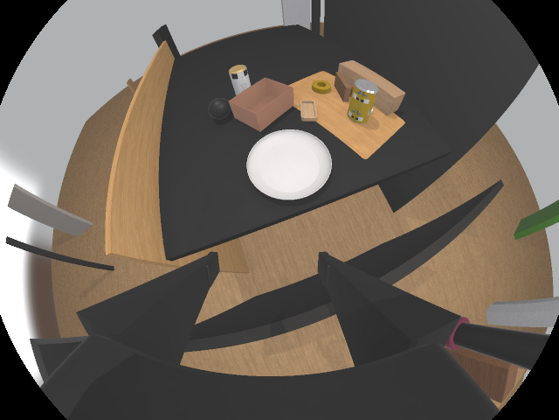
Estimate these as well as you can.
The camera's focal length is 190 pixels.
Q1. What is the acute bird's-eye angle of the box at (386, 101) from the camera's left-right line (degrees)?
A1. Roughly 55°.

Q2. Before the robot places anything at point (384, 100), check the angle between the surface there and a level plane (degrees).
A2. Roughly 90°.

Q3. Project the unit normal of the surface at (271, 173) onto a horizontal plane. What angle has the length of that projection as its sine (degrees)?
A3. Roughly 0°.

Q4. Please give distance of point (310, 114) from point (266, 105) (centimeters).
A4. Roughly 13.6cm.

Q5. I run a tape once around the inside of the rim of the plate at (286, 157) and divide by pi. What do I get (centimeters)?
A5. Roughly 19.4cm.

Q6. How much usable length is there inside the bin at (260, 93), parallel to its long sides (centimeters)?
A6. Roughly 14.2cm.

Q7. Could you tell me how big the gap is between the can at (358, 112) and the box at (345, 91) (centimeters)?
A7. Roughly 4.3cm.

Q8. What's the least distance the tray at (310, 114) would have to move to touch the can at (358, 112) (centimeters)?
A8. Roughly 9.4cm.

